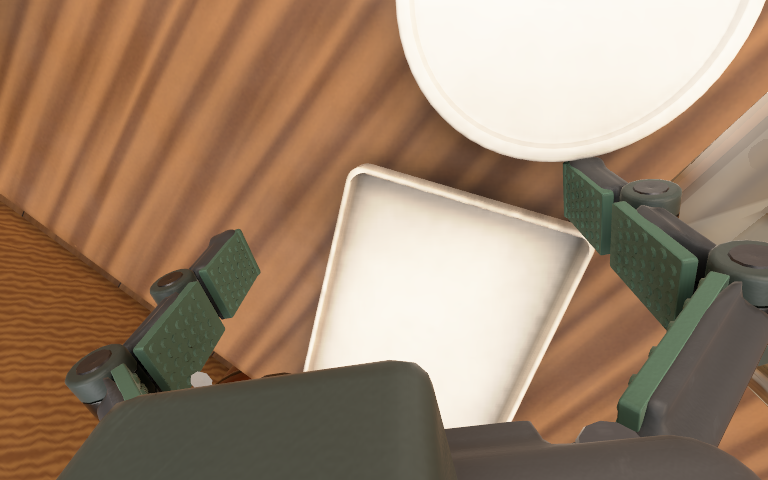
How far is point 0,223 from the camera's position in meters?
1.16

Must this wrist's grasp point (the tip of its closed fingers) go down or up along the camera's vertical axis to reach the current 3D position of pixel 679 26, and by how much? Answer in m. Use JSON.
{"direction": "up", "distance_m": 0.064}

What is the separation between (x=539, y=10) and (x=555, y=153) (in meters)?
0.05

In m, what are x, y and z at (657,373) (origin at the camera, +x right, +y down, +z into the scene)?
(0.048, 0.023, 0.069)

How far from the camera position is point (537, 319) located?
0.687ft

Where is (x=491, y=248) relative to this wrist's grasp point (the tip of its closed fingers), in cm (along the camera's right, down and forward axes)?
(4.9, 1.2, 3.0)

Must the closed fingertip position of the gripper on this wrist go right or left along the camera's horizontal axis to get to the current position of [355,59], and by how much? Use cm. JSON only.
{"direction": "left", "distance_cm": 2.0}

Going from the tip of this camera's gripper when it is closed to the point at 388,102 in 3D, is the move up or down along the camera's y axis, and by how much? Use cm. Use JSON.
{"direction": "up", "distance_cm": 5.9}

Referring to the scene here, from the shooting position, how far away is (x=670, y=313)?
0.330 feet

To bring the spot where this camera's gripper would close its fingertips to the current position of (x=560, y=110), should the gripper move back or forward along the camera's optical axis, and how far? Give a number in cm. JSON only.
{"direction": "back", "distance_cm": 2.5}

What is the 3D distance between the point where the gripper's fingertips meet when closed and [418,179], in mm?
32

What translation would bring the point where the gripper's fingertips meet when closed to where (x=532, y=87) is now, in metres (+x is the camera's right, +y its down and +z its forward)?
(0.049, -0.048, -0.026)

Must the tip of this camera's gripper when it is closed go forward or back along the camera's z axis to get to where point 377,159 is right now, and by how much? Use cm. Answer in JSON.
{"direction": "forward", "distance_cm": 3.0}

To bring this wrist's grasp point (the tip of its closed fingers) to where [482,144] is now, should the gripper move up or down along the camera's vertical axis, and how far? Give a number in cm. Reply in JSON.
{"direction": "up", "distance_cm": 2.9}

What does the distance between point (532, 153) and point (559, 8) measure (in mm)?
50

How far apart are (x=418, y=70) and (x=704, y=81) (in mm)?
98

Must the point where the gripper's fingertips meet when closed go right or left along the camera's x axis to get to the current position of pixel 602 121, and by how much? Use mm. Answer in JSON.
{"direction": "right", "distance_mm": 75}

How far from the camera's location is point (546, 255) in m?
0.20

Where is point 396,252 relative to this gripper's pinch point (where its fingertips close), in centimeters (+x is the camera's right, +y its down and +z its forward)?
(0.1, 1.5, 4.0)

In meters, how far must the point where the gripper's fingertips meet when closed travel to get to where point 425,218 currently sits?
0.04
